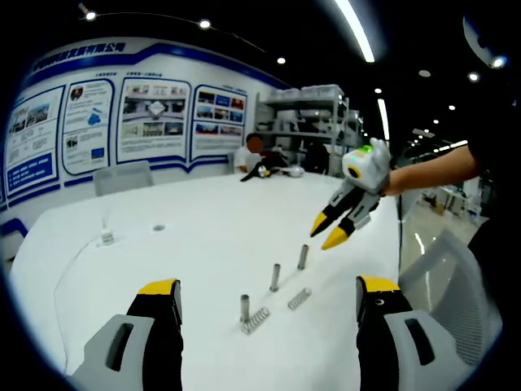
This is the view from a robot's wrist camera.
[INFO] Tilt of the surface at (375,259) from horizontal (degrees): 0
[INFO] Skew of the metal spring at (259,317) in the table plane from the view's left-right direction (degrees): 53
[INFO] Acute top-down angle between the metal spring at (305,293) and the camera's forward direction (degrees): 46
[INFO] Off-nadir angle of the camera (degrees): 73
